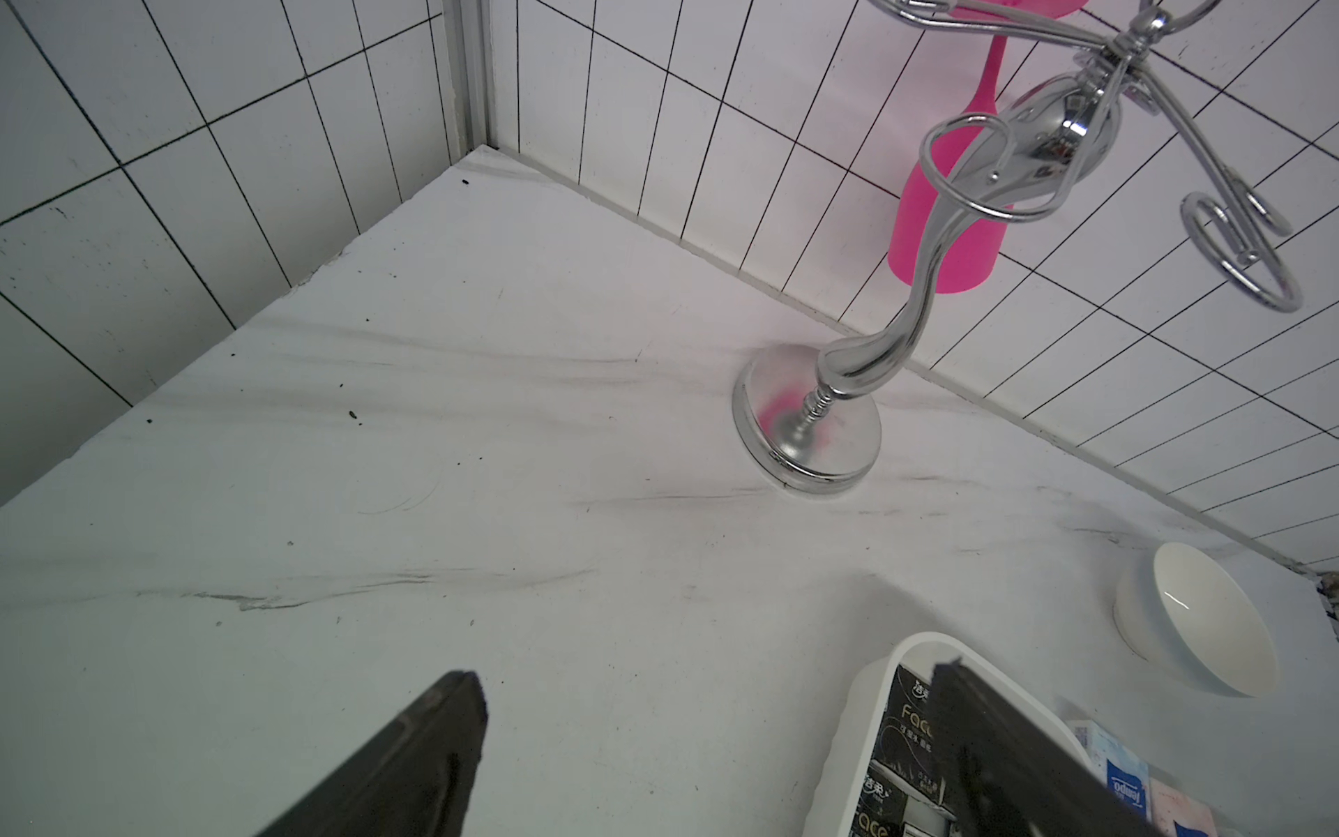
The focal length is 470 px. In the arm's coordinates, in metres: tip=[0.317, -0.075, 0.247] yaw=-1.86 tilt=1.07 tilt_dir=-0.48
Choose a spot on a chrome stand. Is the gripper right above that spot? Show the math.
Chrome stand: pixel (806, 413)
Going straight down, the gripper lands at: (566, 723)
Gap right in the picture ≈ 0.181 m
Gap up in the picture ≈ 0.225 m
Picture right, in the arm's axes = (cos(yaw), sin(yaw)) = (cos(-1.86), sin(-1.86)) = (-0.285, -0.958)
Picture up, in the arm's axes = (-sin(yaw), cos(yaw)) = (0.958, -0.285)
Move = gap right · picture right + gap up · picture up = 0.181 · (-0.285, -0.958) + 0.225 · (0.958, -0.285) = (0.164, -0.238) m
Target = tip + move = (0.317, -0.075) + (0.164, -0.238) = (0.481, -0.313) m
Length of the move = √(0.164² + (-0.238)²) = 0.289 m
Lined up (within 0.02 m)? 0.289 ≥ 0.02, so no
